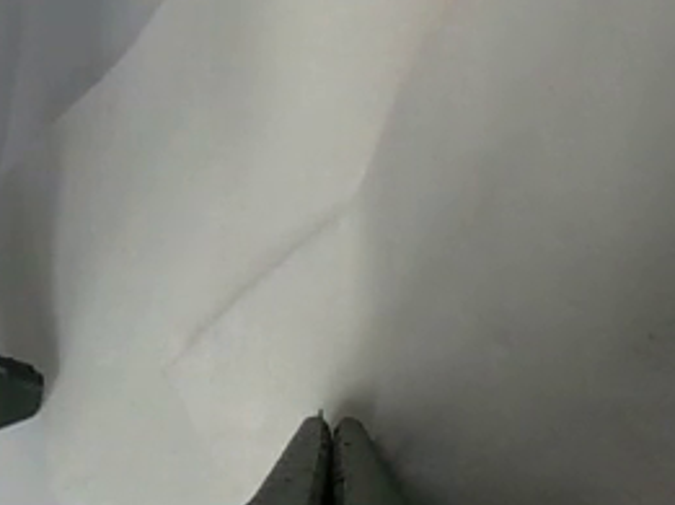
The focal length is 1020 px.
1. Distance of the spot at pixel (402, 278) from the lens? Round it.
Roughly 0.14 m.
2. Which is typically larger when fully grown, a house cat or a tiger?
A tiger.
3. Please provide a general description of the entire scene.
The view is largely filled by a pale, softly creased surface that resembles fabric or a similar sheet material. Dark, tapered gripper tips extend into the view from the bottom edge, and another dark object is partly visible at the left edge. Soft shadows fall across the pale surface, particularly on the right side.
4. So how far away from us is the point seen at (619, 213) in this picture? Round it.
Roughly 0.12 m.
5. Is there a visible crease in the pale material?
Yes, there is.
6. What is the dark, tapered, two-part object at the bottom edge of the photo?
It appears to be the pair of fingers of the gripper.
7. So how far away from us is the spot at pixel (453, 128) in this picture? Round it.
Roughly 0.14 m.
